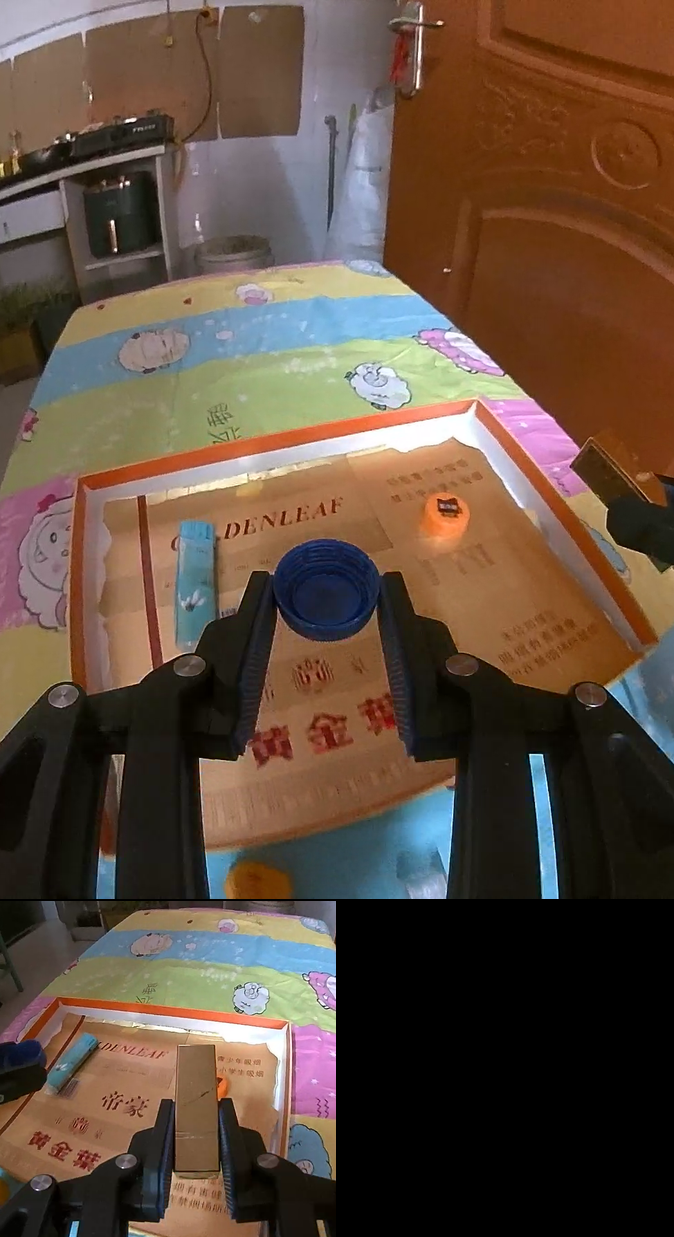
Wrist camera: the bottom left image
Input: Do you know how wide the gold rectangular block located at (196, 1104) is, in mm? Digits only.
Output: 18
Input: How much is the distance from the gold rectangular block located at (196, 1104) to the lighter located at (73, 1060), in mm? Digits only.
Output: 222
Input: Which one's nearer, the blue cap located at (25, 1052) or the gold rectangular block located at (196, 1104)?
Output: gold rectangular block
